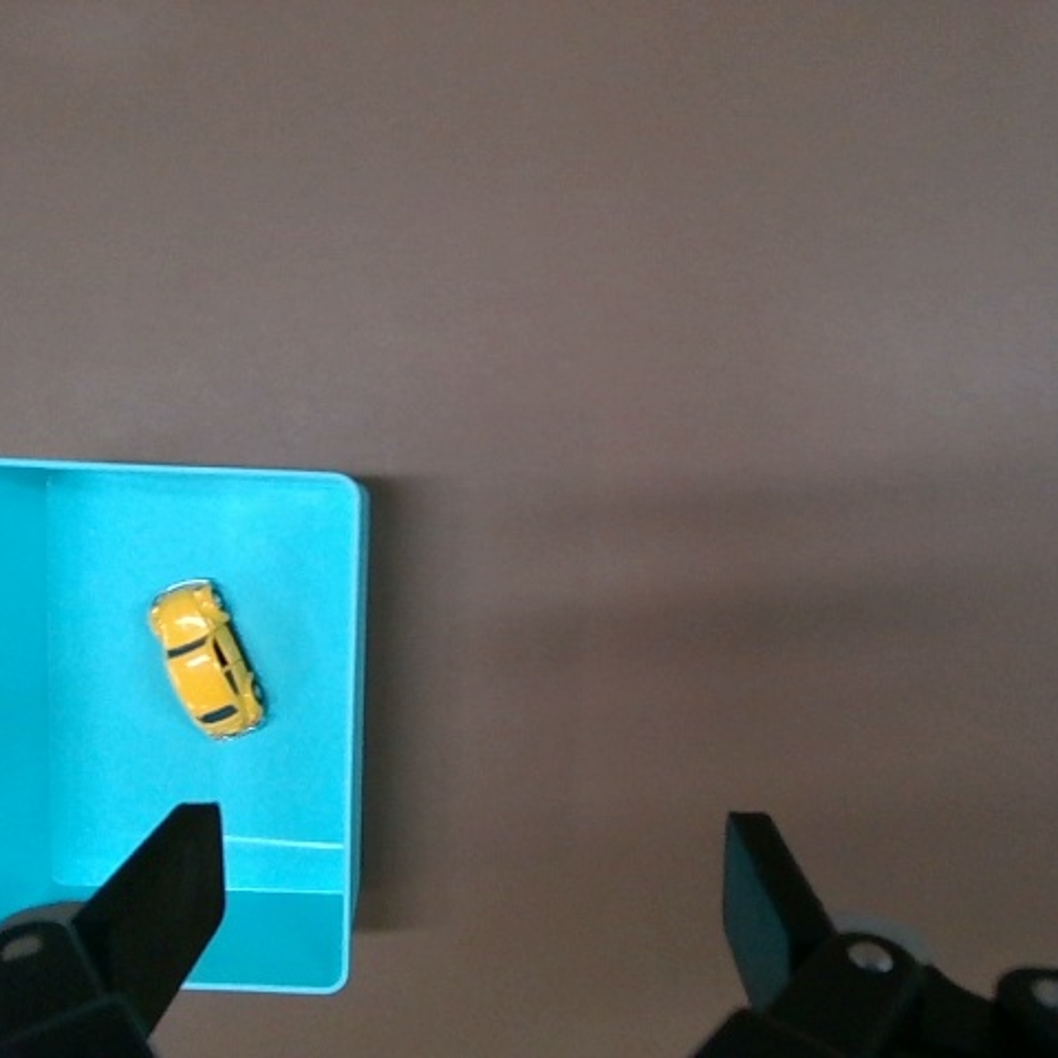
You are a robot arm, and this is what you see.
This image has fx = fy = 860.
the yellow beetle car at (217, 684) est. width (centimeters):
5
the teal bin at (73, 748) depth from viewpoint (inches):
24
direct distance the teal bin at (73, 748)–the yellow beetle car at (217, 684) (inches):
5
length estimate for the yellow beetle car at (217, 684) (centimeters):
11
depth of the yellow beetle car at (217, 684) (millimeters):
564
